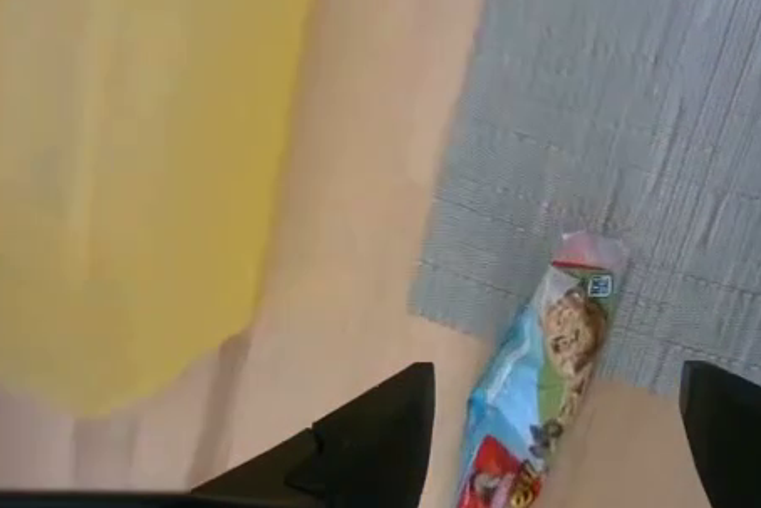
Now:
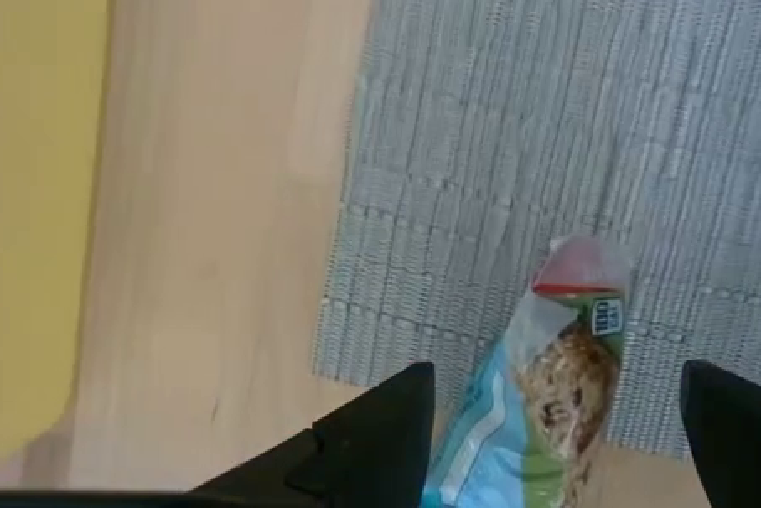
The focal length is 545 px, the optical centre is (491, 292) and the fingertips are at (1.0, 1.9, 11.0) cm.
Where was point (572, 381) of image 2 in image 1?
[573, 324]
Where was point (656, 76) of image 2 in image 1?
[653, 127]
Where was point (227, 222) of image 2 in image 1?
[359, 205]
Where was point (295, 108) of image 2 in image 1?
[410, 134]
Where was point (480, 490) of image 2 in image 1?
[510, 394]
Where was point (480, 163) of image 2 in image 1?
[530, 178]
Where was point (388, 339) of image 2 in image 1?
[459, 292]
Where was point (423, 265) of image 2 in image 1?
[486, 244]
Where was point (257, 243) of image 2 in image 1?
[377, 221]
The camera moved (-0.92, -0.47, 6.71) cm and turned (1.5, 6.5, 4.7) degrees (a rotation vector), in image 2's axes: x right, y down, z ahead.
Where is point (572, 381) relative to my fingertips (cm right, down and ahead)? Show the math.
Same point in image 1: (573, 324)
Lens distortion: small
Without the rotation = (573, 324) rotated by (-1.5, -6.5, -4.7) degrees = (514, 334)
Shift in x = 514 - 572 = -58 px
Pixels from centre = 514 - 491 = 23 px
Depth = (focal length * move right - pixels from centre * move ahead) / shift = (545 * (-0.92) - 23 * 6.71) / (-58) = (-501.4 - 154.33) / (-58) = -655.73 / (-58) = 11.3 cm
Right of the camera = (x - centre x) * depth / focal length = (572 - 491) * 11.3 / 545 = 1.7 cm
Down from the camera = (y - centre y) * depth / focal length = (381 - 292) * 11.3 / 545 = 1.8 cm
Offset = (right, down, depth) - fingertips = (1.7, 1.8, 11.3) - (1.0, 1.9, 11.0) = (0.7, -0.1, 0.3) cm
Is that point where the fingertips would close? yes
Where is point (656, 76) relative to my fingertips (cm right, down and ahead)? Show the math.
Same point in image 1: (653, 127)
Lens distortion: small
Without the rotation = (653, 127) rotated by (-1.5, -6.5, -4.7) degrees = (574, 137)
Shift in x = 574 - 656 = -82 px
Pixels from centre = 574 - 491 = 83 px
Depth = (focal length * move right - pixels from centre * move ahead) / shift = (545 * (-0.92) - 83 * 6.71) / (-82) = (-501.4 - 556.93) / (-82) = -1058.33 / (-82) = 12.9 cm
Right of the camera = (x - centre x) * depth / focal length = (656 - 491) * 12.9 / 545 = 3.9 cm
Down from the camera = (y - centre y) * depth / focal length = (76 - 292) * 12.9 / 545 = -5.1 cm
Offset = (right, down, depth) - fingertips = (3.9, -5.1, 12.9) - (1.0, 1.9, 11.0) = (2.9, -7.0, 1.9) cm
Is that point where the fingertips would close? no
